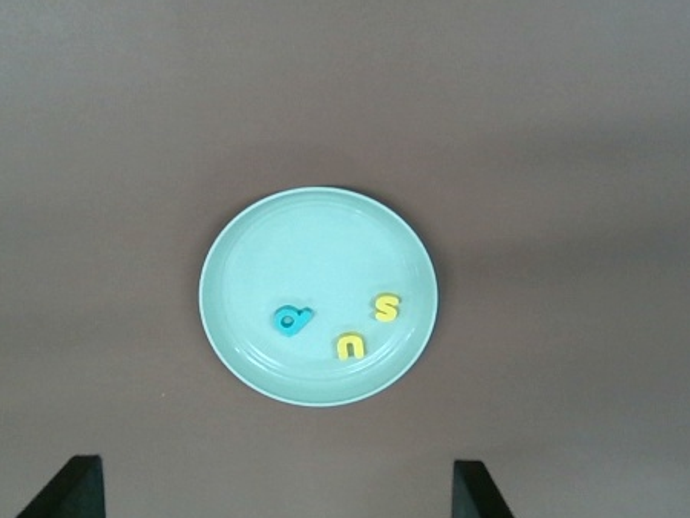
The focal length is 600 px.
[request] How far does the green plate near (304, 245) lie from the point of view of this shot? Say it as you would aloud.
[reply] four hundred ninety-eight millimetres
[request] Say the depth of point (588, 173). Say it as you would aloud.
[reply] four hundred eighty-seven millimetres
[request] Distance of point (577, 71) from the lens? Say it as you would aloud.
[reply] four hundred sixty millimetres
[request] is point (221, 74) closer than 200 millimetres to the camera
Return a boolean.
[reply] false
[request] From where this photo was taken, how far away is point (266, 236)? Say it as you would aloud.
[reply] four hundred ninety-three millimetres
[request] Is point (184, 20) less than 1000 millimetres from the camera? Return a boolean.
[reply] true
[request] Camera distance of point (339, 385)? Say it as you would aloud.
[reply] five hundred thirty-two millimetres
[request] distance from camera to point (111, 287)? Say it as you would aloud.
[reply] five hundred eleven millimetres
